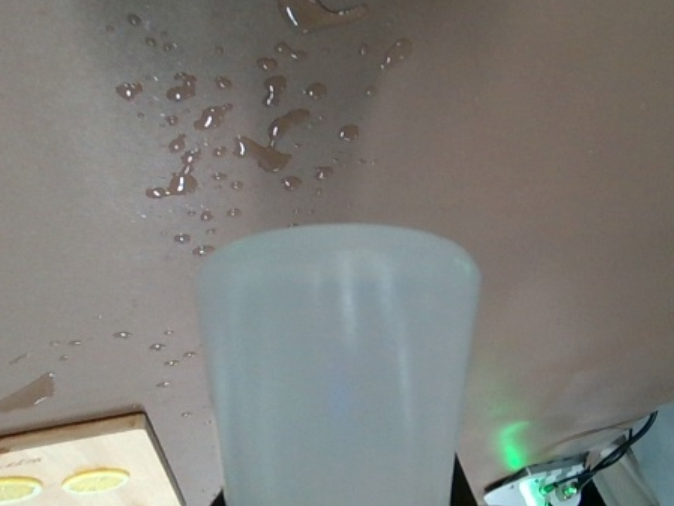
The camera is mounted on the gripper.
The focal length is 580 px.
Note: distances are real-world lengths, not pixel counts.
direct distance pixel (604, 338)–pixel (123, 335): 51.3 centimeters
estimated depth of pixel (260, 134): 29.8 centimeters
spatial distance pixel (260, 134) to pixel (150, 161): 5.5 centimeters
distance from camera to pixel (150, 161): 29.7 centimeters
